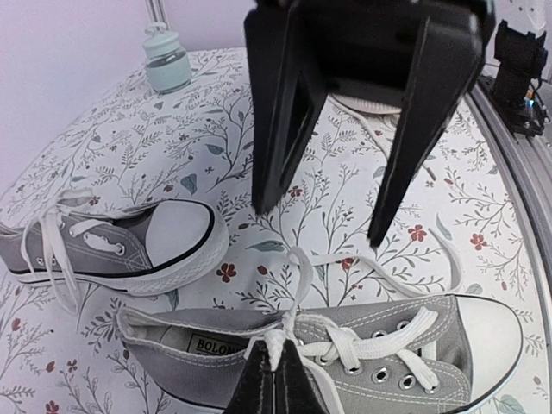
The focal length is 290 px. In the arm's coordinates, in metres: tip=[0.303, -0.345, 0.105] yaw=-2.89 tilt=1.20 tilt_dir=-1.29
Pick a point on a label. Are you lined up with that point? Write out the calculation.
Label: pixel (202, 345)
Where the gripper would land if it went straight down: (287, 386)
Offset right in the picture ≈ -0.044 m
Offset up in the picture ≈ 0.015 m
Picture right, in the arm's axes = (cos(yaw), sin(yaw)) = (cos(-2.89), sin(-2.89)) = (-0.969, -0.249)
Picture up, in the arm's axes = (-sin(yaw), cos(yaw)) = (0.249, -0.969)
Move = offset right * picture right + offset up * picture up = -0.044 * (-0.969, -0.249) + 0.015 * (0.249, -0.969) = (0.046, -0.004) m
New position = tip + move = (0.303, -0.345) + (0.046, -0.004) = (0.349, -0.349) m
Distance to move = sqrt(0.046^2 + (-0.004)^2) = 0.046 m
Lined up (within 0.02 m)? 0.046 >= 0.02, so no
